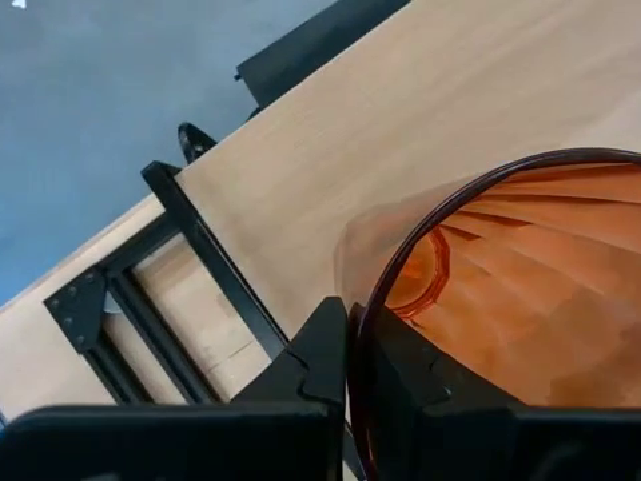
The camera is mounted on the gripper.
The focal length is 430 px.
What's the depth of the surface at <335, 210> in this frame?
26.0 cm from the camera.
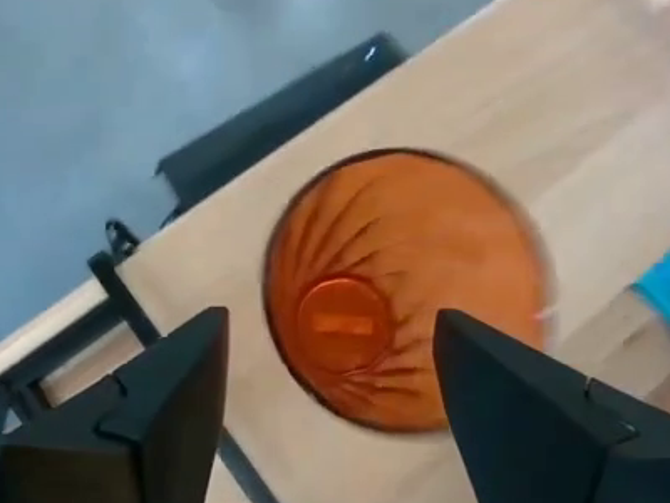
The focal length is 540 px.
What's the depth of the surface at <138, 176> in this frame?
124.8 cm from the camera.
